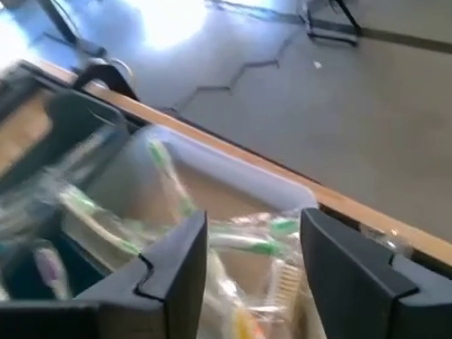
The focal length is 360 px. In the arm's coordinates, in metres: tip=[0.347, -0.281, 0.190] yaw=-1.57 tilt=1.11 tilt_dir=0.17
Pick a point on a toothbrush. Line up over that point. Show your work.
Toothbrush: pixel (53, 272)
Going straight down, the gripper lands at: (311, 328)
Error right in the picture ≈ -0.188 m
Error up in the picture ≈ 0.057 m
Picture right, in the arm's axes = (cos(yaw), sin(yaw)) = (cos(-1.57), sin(-1.57)) = (0.001, -1.000)
Picture up, in the arm's axes = (-sin(yaw), cos(yaw)) = (1.000, 0.001)
Move = error right × picture right + error up × picture up = -0.188 × (0.001, -1.000) + 0.057 × (1.000, 0.001) = (0.057, 0.188) m
Target = tip + move = (0.347, -0.281) + (0.057, 0.188) = (0.404, -0.093) m
Distance to move = √(0.057² + 0.188²) = 0.196 m
Lined up before moving (within 0.02 m)? 0.196 ≥ 0.02, so no
